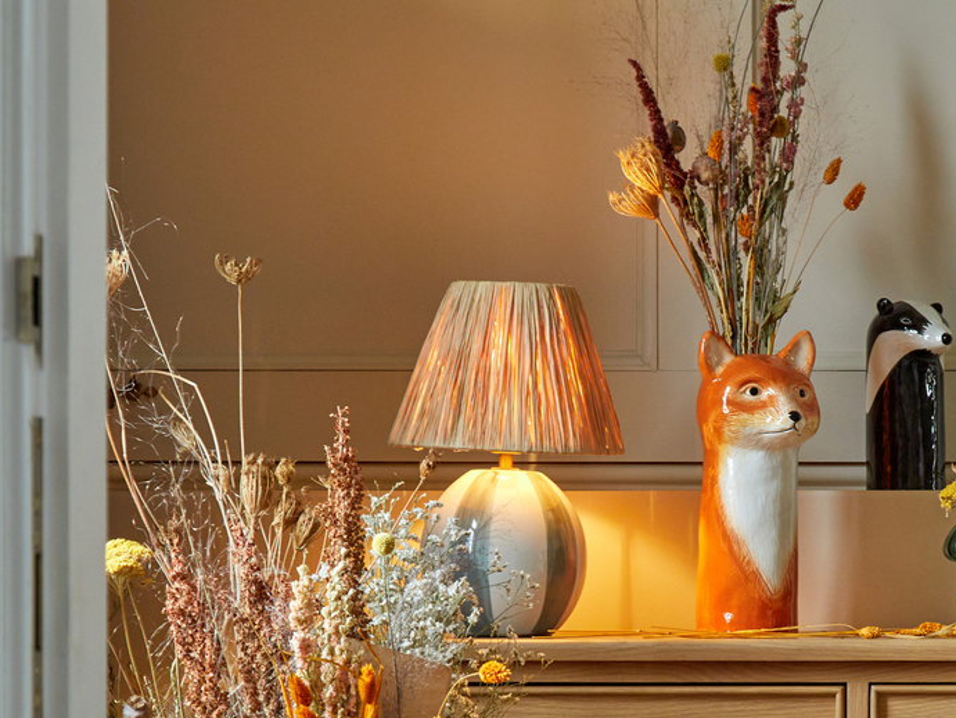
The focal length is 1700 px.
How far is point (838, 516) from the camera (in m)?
1.85
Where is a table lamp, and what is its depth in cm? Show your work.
Location: (510, 412)
Opposite edges: (499, 282), (531, 632)
Apparent size = sqrt((531 - 499)**2 + (632 - 282)**2) = 351 px
True size ~ 35.3 cm
Depth = focal length * true size / apparent size = 1700 * 35.3 / 351 = 171.0 cm
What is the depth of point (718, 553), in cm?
173.3
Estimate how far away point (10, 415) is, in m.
0.93
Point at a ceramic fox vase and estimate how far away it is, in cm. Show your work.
Location: (751, 480)
Opposite edges: (740, 629), (758, 355)
Apparent size = sqrt((758 - 740)**2 + (629 - 355)**2) = 275 px
True size ~ 27.7 cm
Depth = focal length * true size / apparent size = 1700 * 27.7 / 275 = 171.2 cm
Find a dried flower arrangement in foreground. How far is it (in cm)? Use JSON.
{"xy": [277, 689], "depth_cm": 134.0}
